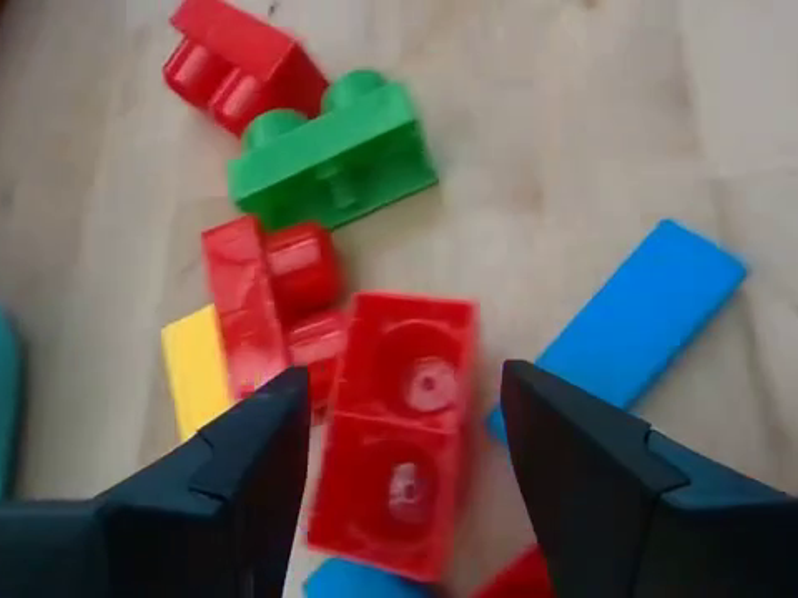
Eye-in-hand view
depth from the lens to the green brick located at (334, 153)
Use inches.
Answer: Depth: 6.4 inches.
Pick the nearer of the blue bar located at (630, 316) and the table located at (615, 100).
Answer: Going with the blue bar.
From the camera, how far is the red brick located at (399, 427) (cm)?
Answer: Maybe 12.5 centimetres.
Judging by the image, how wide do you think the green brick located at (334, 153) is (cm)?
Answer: I'd put it at 3.7 centimetres.
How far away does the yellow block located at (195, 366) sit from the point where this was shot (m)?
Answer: About 0.175 metres from the camera.
